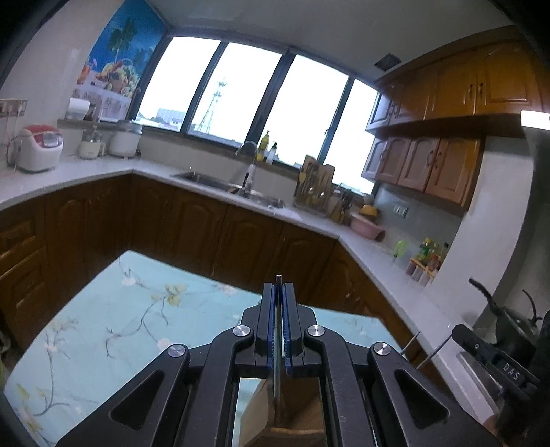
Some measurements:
Input: Can you see the floral-clothed bench?
Output: yes
Input: What is the distance between the camera and the spot at [444, 292]?
Output: roughly 2.6 ft
Input: Which sits closer to the camera, the spot at [257, 125] or the spot at [187, 264], in this frame?
Output: the spot at [187, 264]
